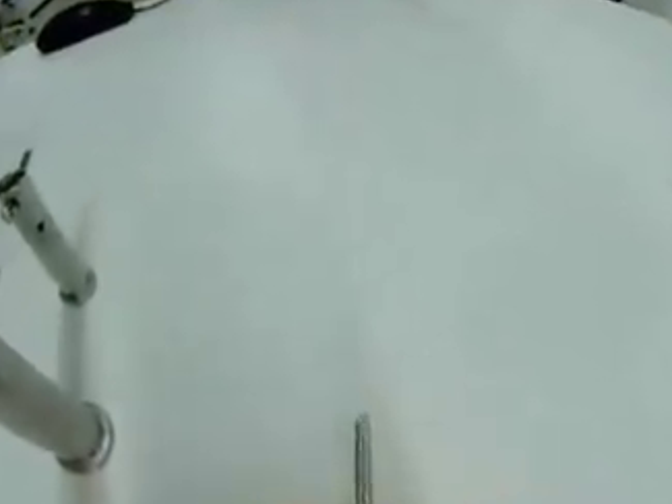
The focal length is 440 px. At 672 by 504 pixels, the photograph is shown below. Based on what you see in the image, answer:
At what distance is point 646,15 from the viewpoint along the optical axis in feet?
1.976

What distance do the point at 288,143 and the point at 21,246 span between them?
0.492 feet

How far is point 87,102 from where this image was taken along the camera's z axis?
27.3 centimetres

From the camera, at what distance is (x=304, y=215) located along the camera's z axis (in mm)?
192

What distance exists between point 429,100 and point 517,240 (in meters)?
0.120

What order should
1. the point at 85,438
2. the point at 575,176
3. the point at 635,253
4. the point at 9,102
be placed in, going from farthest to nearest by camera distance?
the point at 9,102
the point at 575,176
the point at 635,253
the point at 85,438

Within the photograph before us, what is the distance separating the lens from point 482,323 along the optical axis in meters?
0.158

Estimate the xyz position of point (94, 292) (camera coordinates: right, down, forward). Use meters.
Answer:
(-0.102, 0.013, 0.165)

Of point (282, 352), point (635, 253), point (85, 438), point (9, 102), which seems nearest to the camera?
point (85, 438)

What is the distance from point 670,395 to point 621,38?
0.510 m

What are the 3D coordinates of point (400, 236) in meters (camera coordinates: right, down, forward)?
(0.027, -0.007, 0.185)

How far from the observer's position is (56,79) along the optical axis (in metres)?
0.311

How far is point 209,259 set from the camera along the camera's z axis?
176 millimetres

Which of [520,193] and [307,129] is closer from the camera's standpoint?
[520,193]

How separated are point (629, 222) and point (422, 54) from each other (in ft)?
0.633

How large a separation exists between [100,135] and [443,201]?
0.680ft

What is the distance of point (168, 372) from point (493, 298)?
126 millimetres

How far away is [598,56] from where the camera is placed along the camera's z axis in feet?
1.190

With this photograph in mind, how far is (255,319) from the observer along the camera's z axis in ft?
0.518

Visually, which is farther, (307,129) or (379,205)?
(307,129)

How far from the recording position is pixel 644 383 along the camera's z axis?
5.56 inches

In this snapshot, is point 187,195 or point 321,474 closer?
point 321,474

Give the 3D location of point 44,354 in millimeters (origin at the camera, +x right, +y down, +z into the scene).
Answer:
(-119, 36, 146)
